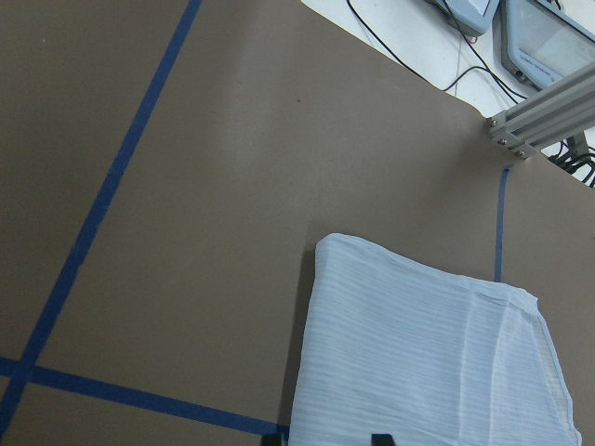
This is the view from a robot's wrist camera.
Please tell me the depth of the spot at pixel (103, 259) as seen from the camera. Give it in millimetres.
298 millimetres.

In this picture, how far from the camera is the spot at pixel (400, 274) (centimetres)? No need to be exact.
Estimated at 41 centimetres.

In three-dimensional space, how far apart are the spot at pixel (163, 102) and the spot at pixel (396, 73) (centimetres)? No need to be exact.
I get 27 centimetres.

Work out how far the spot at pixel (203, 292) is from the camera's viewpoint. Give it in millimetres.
I'd say 324 millimetres.

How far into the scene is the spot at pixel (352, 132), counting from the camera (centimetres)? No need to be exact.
Approximately 44 centimetres.

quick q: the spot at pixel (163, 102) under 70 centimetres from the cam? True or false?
true

